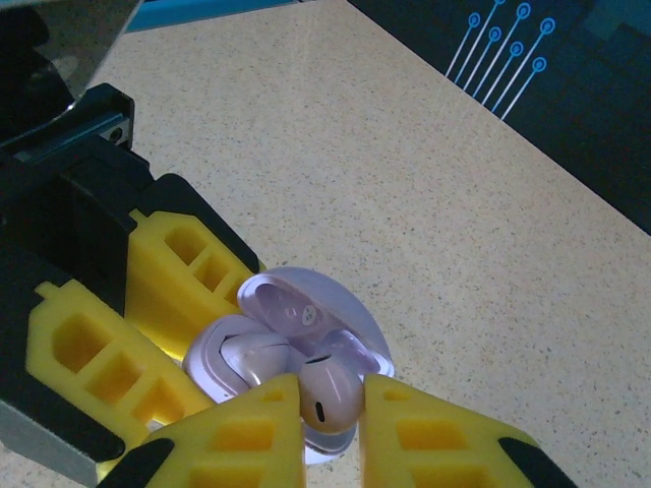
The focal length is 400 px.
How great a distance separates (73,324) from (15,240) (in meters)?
0.028

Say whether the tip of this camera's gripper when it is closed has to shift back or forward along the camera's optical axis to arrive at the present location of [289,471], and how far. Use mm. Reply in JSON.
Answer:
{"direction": "back", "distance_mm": 36}

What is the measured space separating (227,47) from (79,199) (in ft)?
1.695

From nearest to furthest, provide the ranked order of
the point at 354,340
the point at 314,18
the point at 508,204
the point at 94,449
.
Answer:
the point at 94,449, the point at 354,340, the point at 508,204, the point at 314,18

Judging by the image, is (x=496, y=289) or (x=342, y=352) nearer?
(x=342, y=352)

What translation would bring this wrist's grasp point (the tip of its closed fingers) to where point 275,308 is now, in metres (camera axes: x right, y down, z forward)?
(-0.015, -0.019, 0.013)

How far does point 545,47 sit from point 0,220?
583 millimetres

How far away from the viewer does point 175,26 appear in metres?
0.543

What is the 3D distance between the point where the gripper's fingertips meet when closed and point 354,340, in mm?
16

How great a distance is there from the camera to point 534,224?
458 millimetres

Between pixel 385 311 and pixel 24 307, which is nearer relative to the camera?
pixel 24 307

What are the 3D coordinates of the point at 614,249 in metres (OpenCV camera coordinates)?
(0.336, 0.002, 0.460)

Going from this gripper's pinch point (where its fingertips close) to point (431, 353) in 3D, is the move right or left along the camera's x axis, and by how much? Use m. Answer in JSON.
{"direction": "right", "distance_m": 0.088}

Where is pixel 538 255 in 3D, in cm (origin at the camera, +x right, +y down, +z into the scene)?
(23.0, 0.8, 43.1)

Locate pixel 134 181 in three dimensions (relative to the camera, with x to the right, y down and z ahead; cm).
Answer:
(-5.2, -1.8, 10.7)

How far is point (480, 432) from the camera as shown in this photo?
64 millimetres

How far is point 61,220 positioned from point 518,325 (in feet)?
1.238

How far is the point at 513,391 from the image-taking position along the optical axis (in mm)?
335

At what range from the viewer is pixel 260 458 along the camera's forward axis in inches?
2.29

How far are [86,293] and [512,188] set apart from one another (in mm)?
494

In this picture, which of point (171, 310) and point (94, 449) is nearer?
point (94, 449)

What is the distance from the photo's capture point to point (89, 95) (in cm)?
11.8

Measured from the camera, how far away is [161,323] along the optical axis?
4.59 inches

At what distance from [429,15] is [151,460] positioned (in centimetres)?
67.5

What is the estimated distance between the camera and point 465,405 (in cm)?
32.0

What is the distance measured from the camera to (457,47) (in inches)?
22.66

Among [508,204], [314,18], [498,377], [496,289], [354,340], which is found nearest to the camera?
[354,340]
